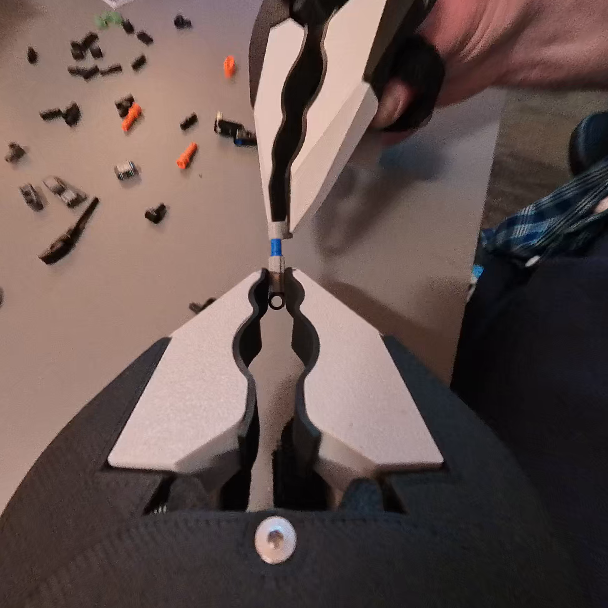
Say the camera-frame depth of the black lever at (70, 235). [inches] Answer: 8.4
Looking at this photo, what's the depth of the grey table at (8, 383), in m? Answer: 0.180
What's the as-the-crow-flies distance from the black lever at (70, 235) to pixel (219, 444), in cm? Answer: 21.8
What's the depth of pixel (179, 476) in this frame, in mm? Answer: 60
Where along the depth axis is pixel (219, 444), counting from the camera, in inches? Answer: 2.6
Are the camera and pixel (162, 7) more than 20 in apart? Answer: No.
